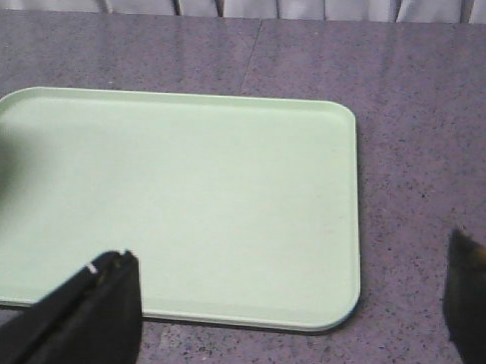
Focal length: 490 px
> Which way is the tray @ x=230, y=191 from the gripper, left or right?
From what I can see, left.
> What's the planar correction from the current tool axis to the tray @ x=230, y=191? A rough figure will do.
The gripper should go 5 centimetres to the left and 11 centimetres down.
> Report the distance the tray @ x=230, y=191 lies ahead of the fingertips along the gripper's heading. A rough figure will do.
28 centimetres ahead.
